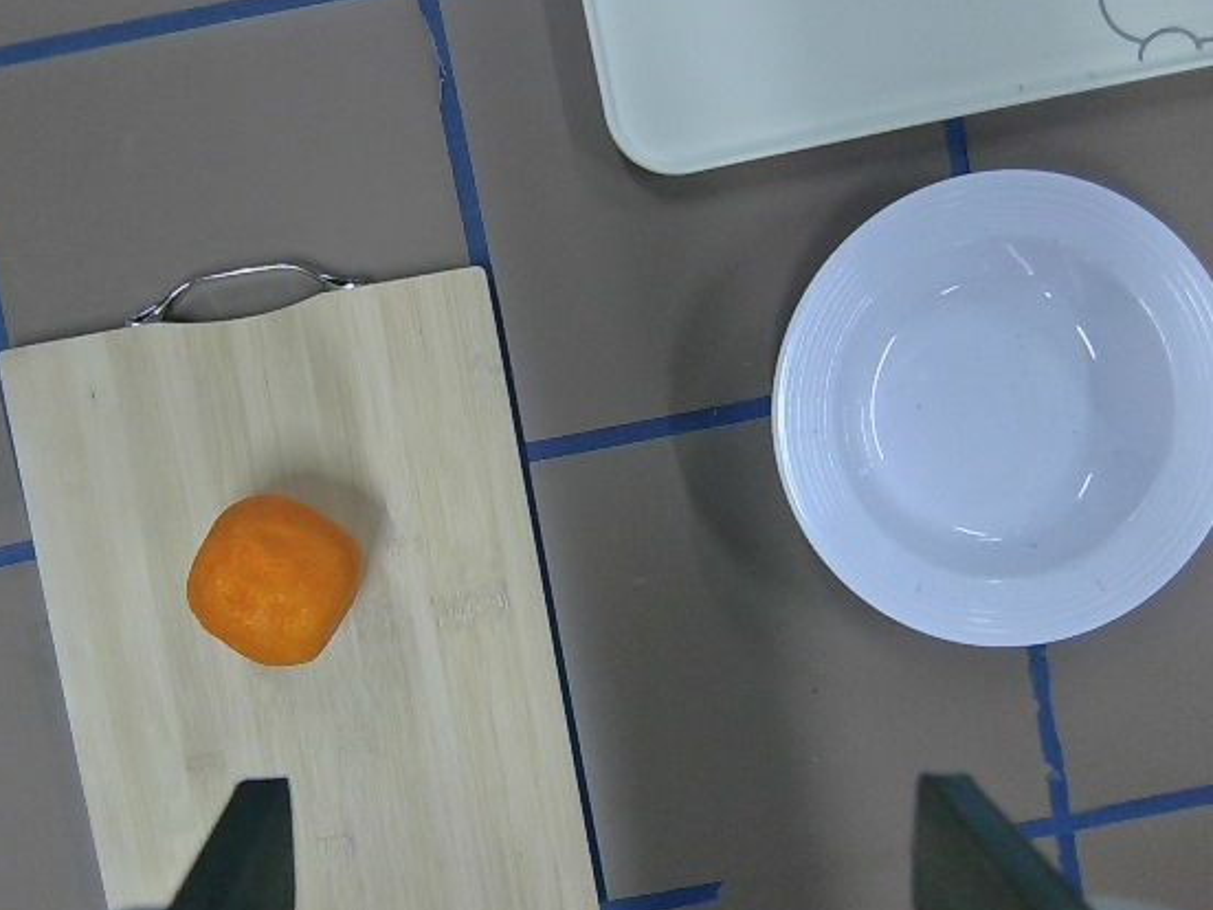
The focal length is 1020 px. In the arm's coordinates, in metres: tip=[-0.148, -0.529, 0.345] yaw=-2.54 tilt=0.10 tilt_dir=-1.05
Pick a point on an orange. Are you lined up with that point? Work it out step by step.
Orange: at (277, 570)
Where the gripper would land: (541, 544)
Error right in the image: about -0.114 m
Error up in the image: about 0.000 m
Image right, in the arm's axes = (cos(yaw), sin(yaw)) = (cos(-2.54), sin(-2.54)) = (-0.824, -0.566)
Image up, in the arm's axes = (-sin(yaw), cos(yaw)) = (0.566, -0.824)
Move = error right * image right + error up * image up = -0.114 * (-0.824, -0.566) + 0.000 * (0.566, -0.824) = (0.094, 0.065) m
Target = tip + move = (-0.148, -0.529) + (0.094, 0.065) = (-0.054, -0.464) m
Length of the move = sqrt(0.094^2 + 0.065^2) = 0.114 m
Lined up (within 0.02 m)? 0.114 >= 0.02, so no
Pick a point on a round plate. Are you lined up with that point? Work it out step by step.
Round plate: at (996, 379)
Where the gripper would land: (541, 544)
Error right in the image: about 0.225 m
Error up in the image: about 0.079 m
Image right, in the arm's axes = (cos(yaw), sin(yaw)) = (cos(-2.54), sin(-2.54)) = (-0.824, -0.566)
Image up, in the arm's axes = (-sin(yaw), cos(yaw)) = (0.566, -0.824)
Move = error right * image right + error up * image up = 0.225 * (-0.824, -0.566) + 0.079 * (0.566, -0.824) = (-0.141, -0.192) m
Target = tip + move = (-0.148, -0.529) + (-0.141, -0.192) = (-0.289, -0.721) m
Length of the move = sqrt((-0.141)^2 + (-0.192)^2) = 0.238 m
Lined up (within 0.02 m)? 0.238 >= 0.02, so no
